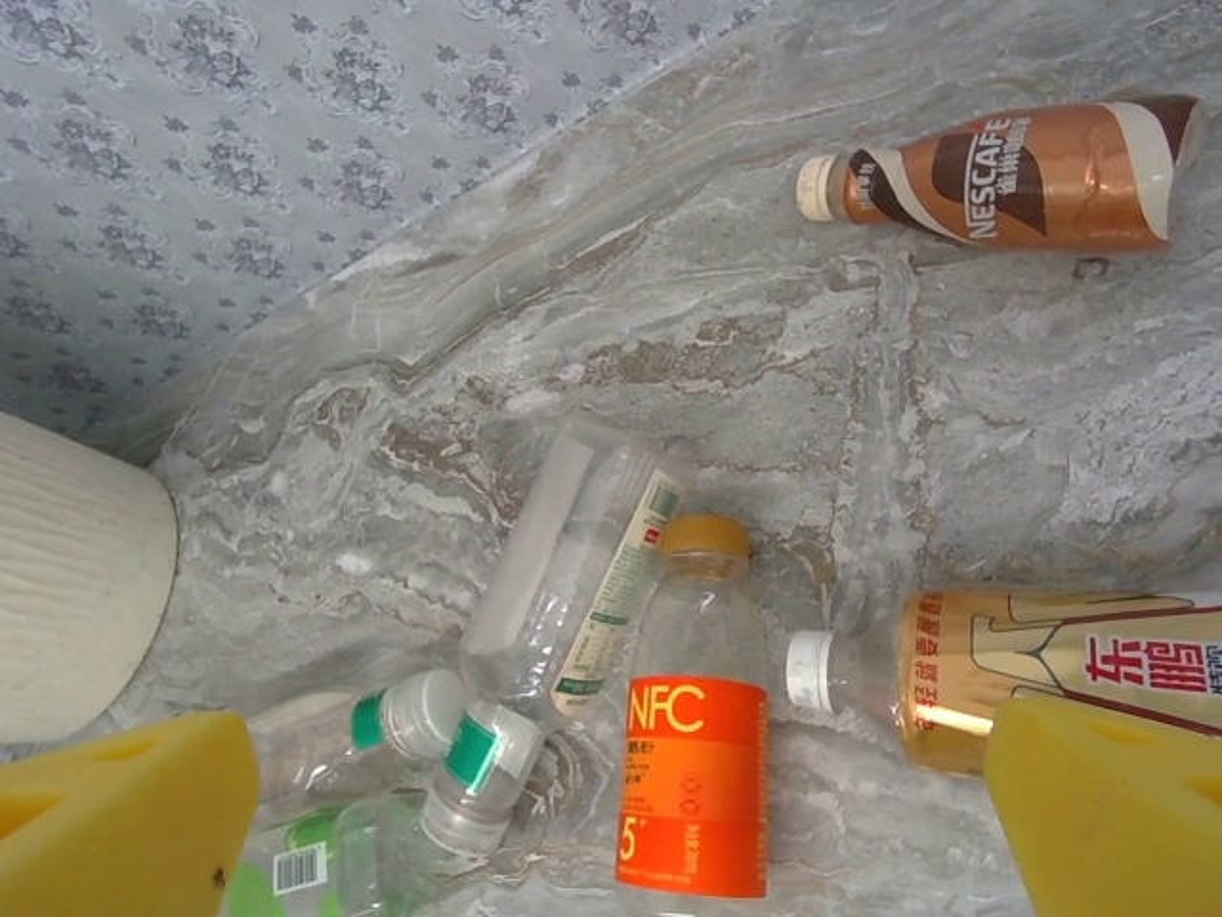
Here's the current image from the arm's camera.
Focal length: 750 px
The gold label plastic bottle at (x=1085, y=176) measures 5.5 centimetres across.
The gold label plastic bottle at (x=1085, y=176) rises 6.3 centimetres from the floor.
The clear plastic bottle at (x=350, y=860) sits 34.0 centimetres from the camera.
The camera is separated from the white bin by 50.7 centimetres.
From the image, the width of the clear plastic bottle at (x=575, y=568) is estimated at 6.6 centimetres.
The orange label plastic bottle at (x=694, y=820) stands 6.3 centimetres high.
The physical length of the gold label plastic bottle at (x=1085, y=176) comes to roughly 16.0 centimetres.
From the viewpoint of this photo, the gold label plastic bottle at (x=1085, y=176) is 28.7 centimetres away.
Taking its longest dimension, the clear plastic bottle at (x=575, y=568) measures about 23.8 centimetres.
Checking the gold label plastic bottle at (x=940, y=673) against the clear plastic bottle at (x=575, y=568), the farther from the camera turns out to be the clear plastic bottle.
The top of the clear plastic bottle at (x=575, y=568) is 6.1 centimetres above the floor.
